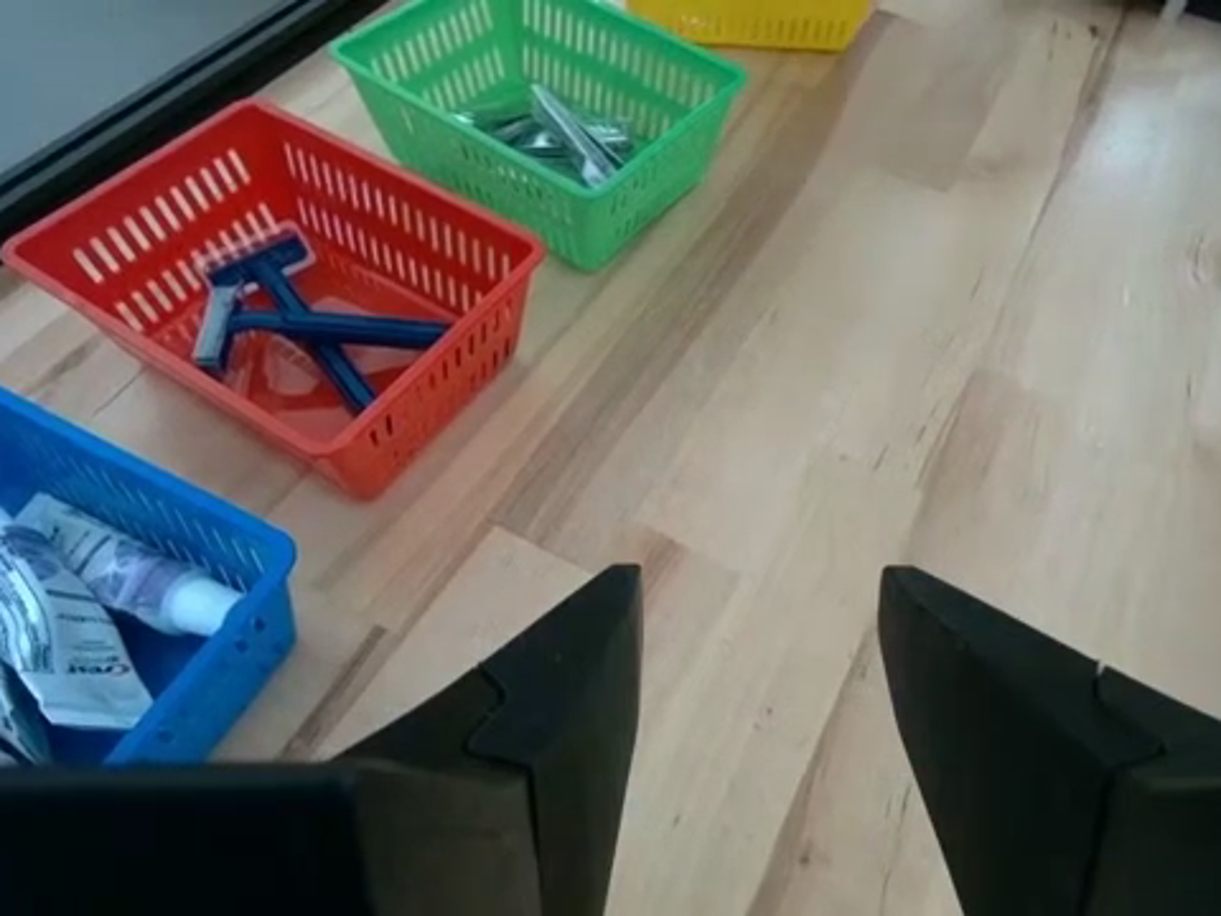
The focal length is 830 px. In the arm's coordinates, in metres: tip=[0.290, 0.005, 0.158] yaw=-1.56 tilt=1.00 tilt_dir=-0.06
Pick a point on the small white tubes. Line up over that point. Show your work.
Small white tubes: at (24, 611)
Where the gripper would land: (668, 867)
Offset right in the picture ≈ -0.186 m
Offset up in the picture ≈ 0.055 m
Picture right, in the arm's axes = (cos(yaw), sin(yaw)) = (cos(-1.56), sin(-1.56)) = (0.011, -1.000)
Picture up, in the arm's axes = (-sin(yaw), cos(yaw)) = (1.000, 0.011)
Move = offset right × picture right + offset up × picture up = -0.186 × (0.011, -1.000) + 0.055 × (1.000, 0.011) = (0.053, 0.187) m
Target = tip + move = (0.290, 0.005) + (0.053, 0.187) = (0.343, 0.192) m
Distance to move = √(0.053² + 0.187²) = 0.194 m
Lined up already (within 0.02 m)? 0.194 ≥ 0.02, so no
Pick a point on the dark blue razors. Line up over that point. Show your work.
Dark blue razors: at (291, 311)
Where the gripper would land: (668, 867)
Offset right in the picture ≈ -0.149 m
Offset up in the picture ≈ 0.183 m
Picture right, in the arm's axes = (cos(yaw), sin(yaw)) = (cos(-1.56), sin(-1.56)) = (0.011, -1.000)
Picture up, in the arm's axes = (-sin(yaw), cos(yaw)) = (1.000, 0.011)
Move = offset right × picture right + offset up × picture up = -0.149 × (0.011, -1.000) + 0.183 × (1.000, 0.011) = (0.181, 0.151) m
Target = tip + move = (0.290, 0.005) + (0.181, 0.151) = (0.471, 0.156) m
Distance to move = √(0.181² + 0.151²) = 0.236 m
Lined up already (within 0.02 m)? 0.236 ≥ 0.02, so no
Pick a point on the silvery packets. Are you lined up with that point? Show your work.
Silvery packets: at (538, 128)
Where the gripper would land: (668, 867)
Offset right in the picture ≈ -0.072 m
Offset up in the picture ≈ 0.327 m
Picture right, in the arm's axes = (cos(yaw), sin(yaw)) = (cos(-1.56), sin(-1.56)) = (0.011, -1.000)
Picture up, in the arm's axes = (-sin(yaw), cos(yaw)) = (1.000, 0.011)
Move = offset right × picture right + offset up × picture up = -0.072 × (0.011, -1.000) + 0.327 × (1.000, 0.011) = (0.326, 0.076) m
Target = tip + move = (0.290, 0.005) + (0.326, 0.076) = (0.616, 0.081) m
Distance to move = √(0.326² + 0.076²) = 0.335 m
Lined up (within 0.02 m)? 0.335 ≥ 0.02, so no
